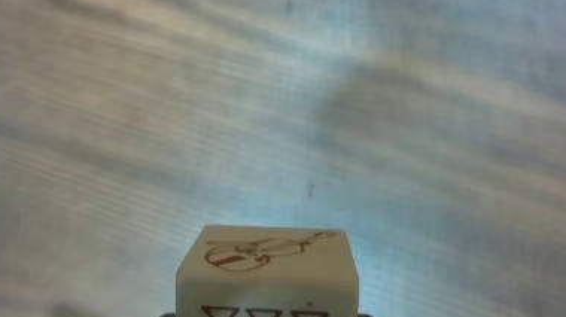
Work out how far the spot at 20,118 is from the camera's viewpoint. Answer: 8.4 in
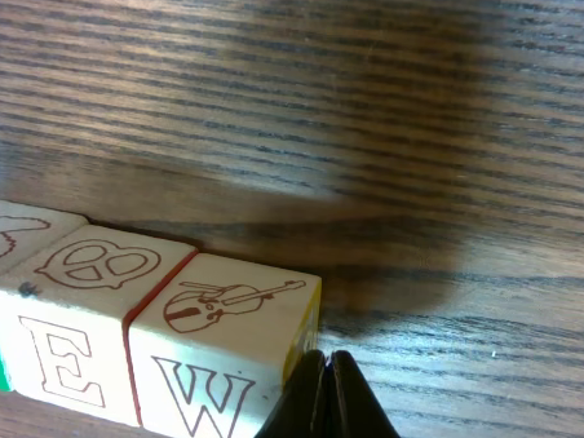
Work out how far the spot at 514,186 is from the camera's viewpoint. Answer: 3.1 in
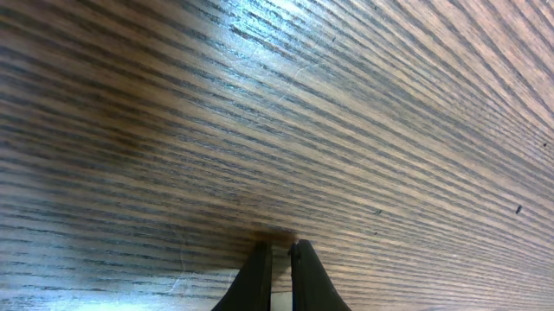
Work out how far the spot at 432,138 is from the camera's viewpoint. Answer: 4.2 in
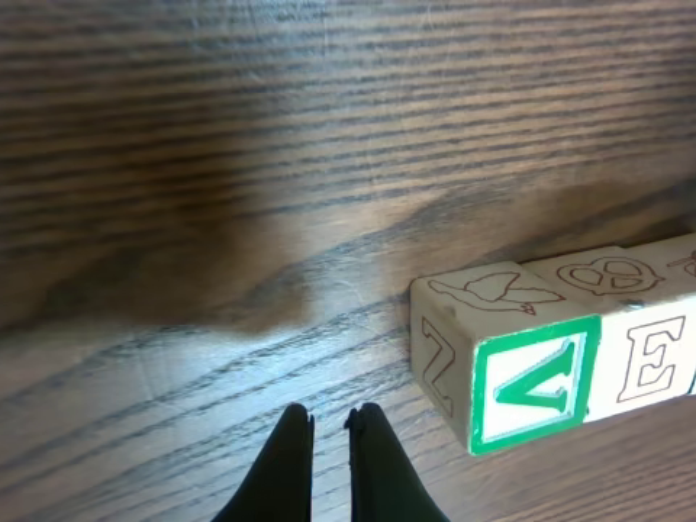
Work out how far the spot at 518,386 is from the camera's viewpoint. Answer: 3.9 in
